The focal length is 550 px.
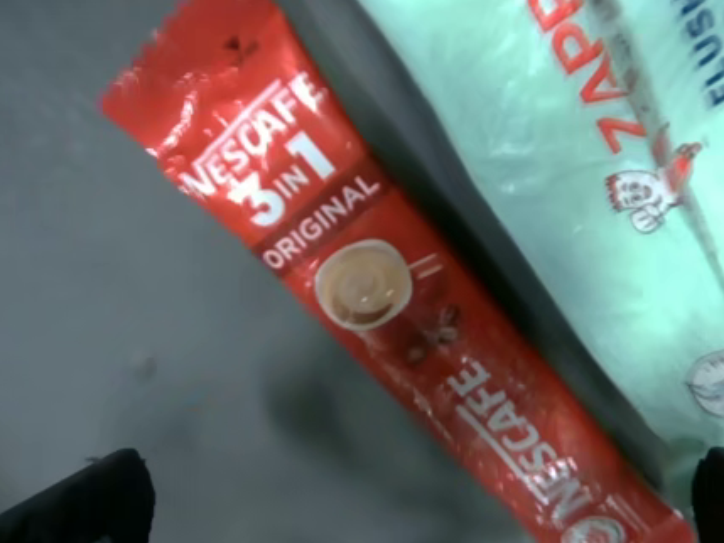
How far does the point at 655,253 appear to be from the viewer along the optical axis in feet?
0.275

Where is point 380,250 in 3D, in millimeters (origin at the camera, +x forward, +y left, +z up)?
(102, -4, 4)

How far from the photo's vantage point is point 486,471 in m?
0.119

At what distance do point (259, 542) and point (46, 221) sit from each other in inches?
3.51

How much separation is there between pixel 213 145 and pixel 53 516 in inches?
2.38

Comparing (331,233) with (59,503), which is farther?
(331,233)

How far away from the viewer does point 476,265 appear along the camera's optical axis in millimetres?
108

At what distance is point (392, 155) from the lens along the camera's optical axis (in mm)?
102

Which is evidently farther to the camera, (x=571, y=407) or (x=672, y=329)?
(x=571, y=407)

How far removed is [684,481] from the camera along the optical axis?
10.6 cm

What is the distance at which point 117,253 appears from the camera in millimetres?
116

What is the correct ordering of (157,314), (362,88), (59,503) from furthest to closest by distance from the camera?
1. (157,314)
2. (362,88)
3. (59,503)

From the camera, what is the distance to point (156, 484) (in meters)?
0.136

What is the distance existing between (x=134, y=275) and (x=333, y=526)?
0.077m

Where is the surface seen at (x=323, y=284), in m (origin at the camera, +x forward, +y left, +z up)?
(0.105, 0.007, -0.002)

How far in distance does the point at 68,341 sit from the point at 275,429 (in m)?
0.048

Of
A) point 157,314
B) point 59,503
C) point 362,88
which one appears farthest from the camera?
point 157,314

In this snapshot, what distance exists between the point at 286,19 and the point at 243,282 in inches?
1.99

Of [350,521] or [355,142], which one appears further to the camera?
[350,521]

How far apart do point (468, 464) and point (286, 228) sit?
0.065 m

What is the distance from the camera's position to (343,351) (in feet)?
0.391

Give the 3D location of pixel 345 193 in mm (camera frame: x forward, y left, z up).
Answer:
(99, 3, 14)

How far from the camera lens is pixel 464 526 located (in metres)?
0.134
